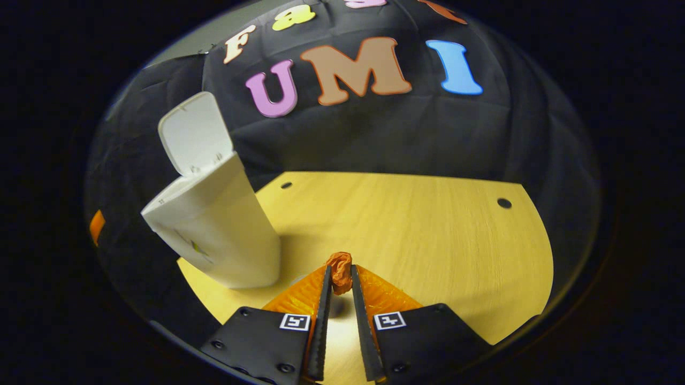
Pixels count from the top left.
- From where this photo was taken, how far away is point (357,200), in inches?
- It's roughly 22.8 inches from the lens.
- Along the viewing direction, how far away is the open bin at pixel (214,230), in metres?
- Estimated at 0.221 metres.
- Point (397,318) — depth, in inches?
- Depth: 2.6 inches.
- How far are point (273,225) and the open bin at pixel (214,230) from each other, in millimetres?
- About 337 millimetres.
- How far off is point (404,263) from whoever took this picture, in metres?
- I'd estimate 0.337 metres.
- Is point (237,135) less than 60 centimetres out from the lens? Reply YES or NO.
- NO
